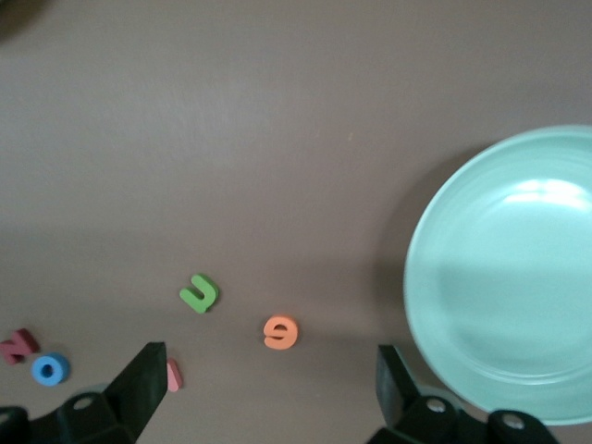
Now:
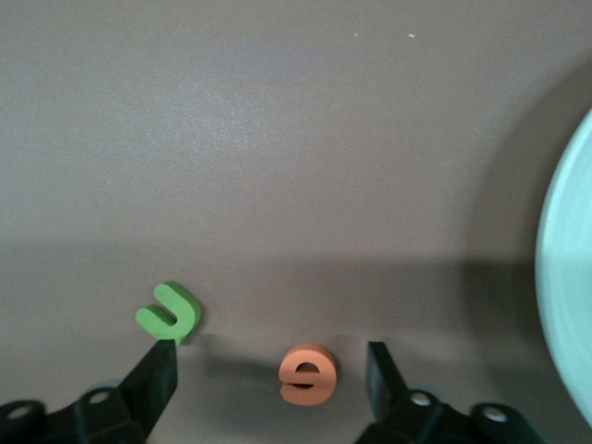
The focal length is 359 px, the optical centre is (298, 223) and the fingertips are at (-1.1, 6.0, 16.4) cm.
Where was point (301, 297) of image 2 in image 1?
[278, 285]
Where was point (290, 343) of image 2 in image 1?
[271, 313]
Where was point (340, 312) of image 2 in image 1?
[301, 295]
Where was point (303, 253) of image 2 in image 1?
[281, 258]
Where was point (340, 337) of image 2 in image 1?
[300, 310]
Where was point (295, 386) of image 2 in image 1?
[273, 338]
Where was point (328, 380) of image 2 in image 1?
[292, 335]
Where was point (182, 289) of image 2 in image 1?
[208, 278]
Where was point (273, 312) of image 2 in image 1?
[262, 293]
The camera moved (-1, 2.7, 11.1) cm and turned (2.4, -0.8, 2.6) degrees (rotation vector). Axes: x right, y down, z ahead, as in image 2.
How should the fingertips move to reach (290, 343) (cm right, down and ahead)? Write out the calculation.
Same point in image 1: (271, 313)
Lens distortion: small
Corrected for the turn = (271, 313) rotated by (-2.4, 0.8, -2.6) degrees = (280, 330)
Parallax in y = 330 - 343 = -13 px
Pixels from centre = 330 - 223 = 107 px
Depth = (focal length * move down - pixels from centre * move ahead) / parallax = (359 * 2.7 - 107 * 11.1) / (-13) = (969.3 - 1187.7) / (-13) = -218.4 / (-13) = 16.8 cm
Right of the camera = (x - centre x) * depth / focal length = (290 - 298) * 16.8 / 359 = -0.4 cm
Down from the camera = (y - centre y) * depth / focal length = (343 - 223) * 16.8 / 359 = 5.6 cm
From the fingertips = (right, down, depth) - fingertips = (-0.4, 5.6, 16.8) - (-1.1, 6.0, 16.4) = (0.7, -0.4, 0.4) cm
Between the fingers? maybe
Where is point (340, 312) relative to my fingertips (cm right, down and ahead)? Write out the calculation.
Same point in image 1: (301, 295)
Lens distortion: small
Corrected for the turn = (301, 295) rotated by (-2.4, 0.8, -2.6) degrees = (310, 310)
Parallax in x = 310 - 340 = -30 px
Pixels from centre = 310 - 298 = 12 px
Depth = (focal length * move right - pixels from centre * move ahead) / parallax = (359 * (-1) - 12 * 11.1) / (-30) = (-359 - 133.2) / (-30) = -492.2 / (-30) = 16.4 cm
Right of the camera = (x - centre x) * depth / focal length = (340 - 298) * 16.4 / 359 = 1.9 cm
Down from the camera = (y - centre y) * depth / focal length = (312 - 223) * 16.4 / 359 = 4.1 cm
From the fingertips = (right, down, depth) - fingertips = (1.9, 4.1, 16.4) - (-1.1, 6.0, 16.4) = (3.0, -1.9, 0.0) cm
Between the fingers? no
